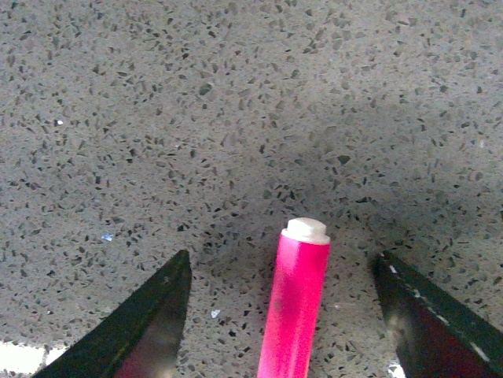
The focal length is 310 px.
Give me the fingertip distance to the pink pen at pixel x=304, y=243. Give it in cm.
1.4 cm

